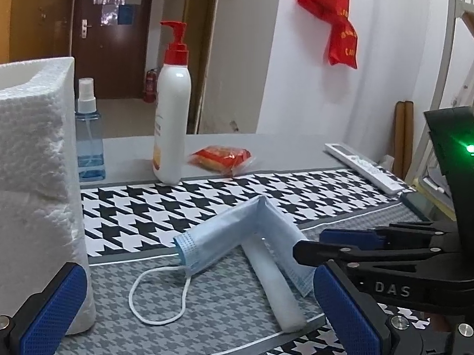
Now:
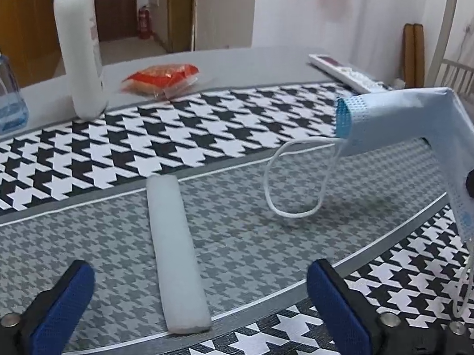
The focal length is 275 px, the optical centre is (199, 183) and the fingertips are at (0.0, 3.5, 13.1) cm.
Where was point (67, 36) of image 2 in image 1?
[171, 112]
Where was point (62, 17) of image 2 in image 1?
[169, 94]
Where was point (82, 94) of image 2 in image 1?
[171, 163]
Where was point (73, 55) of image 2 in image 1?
[173, 129]
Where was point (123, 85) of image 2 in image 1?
[189, 158]
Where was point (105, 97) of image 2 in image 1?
[184, 167]
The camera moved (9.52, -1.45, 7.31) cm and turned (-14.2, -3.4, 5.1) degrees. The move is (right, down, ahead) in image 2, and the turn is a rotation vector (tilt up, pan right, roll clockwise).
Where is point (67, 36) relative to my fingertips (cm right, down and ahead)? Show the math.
Match in image 1: (171, 112)
Lens distortion: too large to triangulate
Depth ≈ 20.2 cm
Right of the camera ≈ -11.9 cm
Down from the camera ≈ -13.3 cm
Offset = (right, down, depth) - fingertips = (-11.9, -13.3, 20.2) - (0.0, 3.5, 13.1) = (-11.9, -16.8, 7.1) cm
Between the fingers? no
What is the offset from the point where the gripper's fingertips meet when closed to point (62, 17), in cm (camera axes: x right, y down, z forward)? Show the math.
Match in image 1: (169, 94)
Lens distortion: too large to triangulate
Depth ≈ 19.0 cm
Right of the camera ≈ -12.2 cm
Down from the camera ≈ -14.8 cm
Offset = (right, down, depth) - fingertips = (-12.2, -14.8, 19.0) - (0.0, 3.5, 13.1) = (-12.2, -18.3, 5.9) cm
Between the fingers? no
